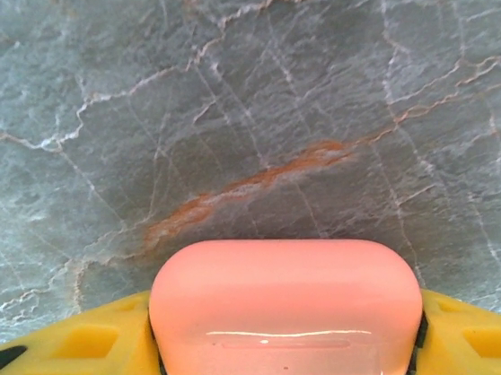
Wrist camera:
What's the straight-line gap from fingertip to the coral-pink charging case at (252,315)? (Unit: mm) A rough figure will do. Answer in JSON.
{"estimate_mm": 28}
